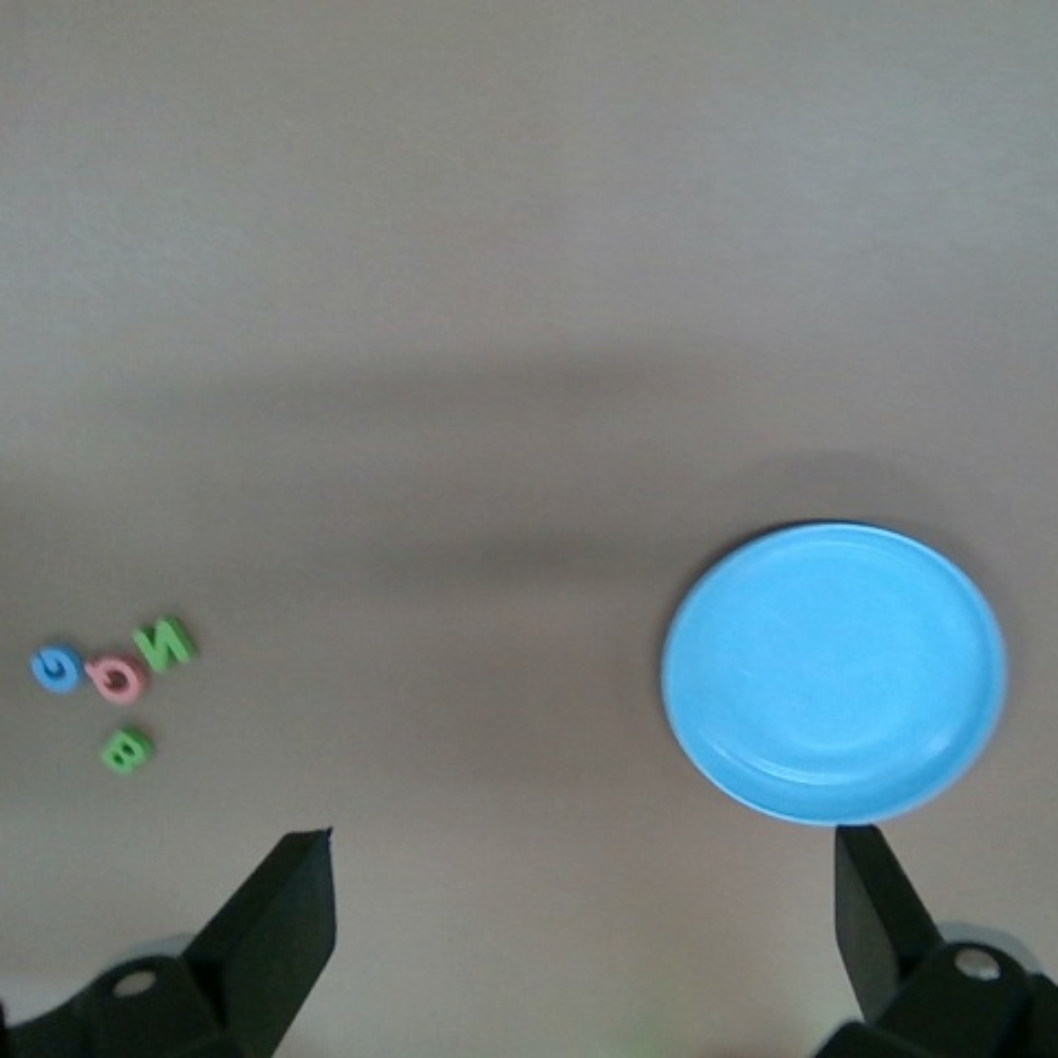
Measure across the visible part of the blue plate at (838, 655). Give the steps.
Real size: about 19.9 cm
Opposite edges: (664, 673), (1006, 673)
Apparent size = 1006 - 664 = 342 px
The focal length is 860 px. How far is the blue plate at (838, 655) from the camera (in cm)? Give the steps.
Distance = focal length * real size / apparent size = 860 * 19.9 / 342 = 50.0 cm
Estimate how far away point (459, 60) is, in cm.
44.8
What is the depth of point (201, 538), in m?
0.542
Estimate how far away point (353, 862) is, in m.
0.606
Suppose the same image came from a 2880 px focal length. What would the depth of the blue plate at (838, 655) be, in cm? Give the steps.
Distance = focal length * real size / apparent size = 2880 * 19.9 / 342 = 167.6 cm
